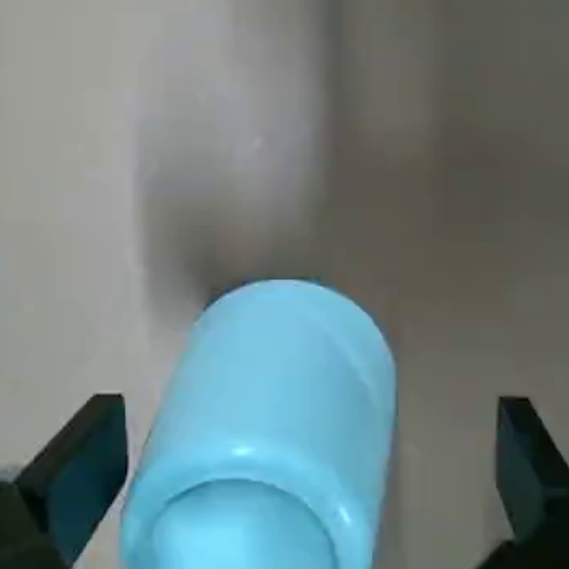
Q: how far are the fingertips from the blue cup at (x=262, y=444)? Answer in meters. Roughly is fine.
Roughly 0.03m.
